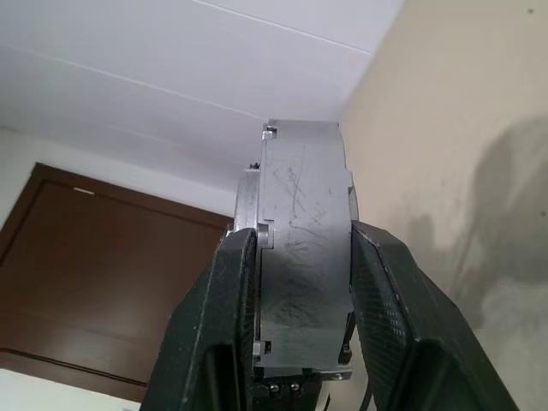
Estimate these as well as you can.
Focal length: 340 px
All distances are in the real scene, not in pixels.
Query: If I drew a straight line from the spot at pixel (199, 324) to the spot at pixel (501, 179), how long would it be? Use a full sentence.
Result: Measured point to point, the spot at pixel (199, 324) and the spot at pixel (501, 179) are 22 cm apart.
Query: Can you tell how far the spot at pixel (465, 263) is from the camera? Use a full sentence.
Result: The scene depth at the spot at pixel (465, 263) is 22 cm.
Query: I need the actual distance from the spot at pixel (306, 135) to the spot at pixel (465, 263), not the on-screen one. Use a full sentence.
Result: distance from the spot at pixel (306, 135) to the spot at pixel (465, 263) is roughly 17 cm
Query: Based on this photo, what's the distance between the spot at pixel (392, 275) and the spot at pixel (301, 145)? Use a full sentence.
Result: The distance of the spot at pixel (392, 275) from the spot at pixel (301, 145) is about 6 cm.
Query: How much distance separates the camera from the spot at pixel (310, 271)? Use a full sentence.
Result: In camera coordinates, the spot at pixel (310, 271) has a depth of 9 cm.
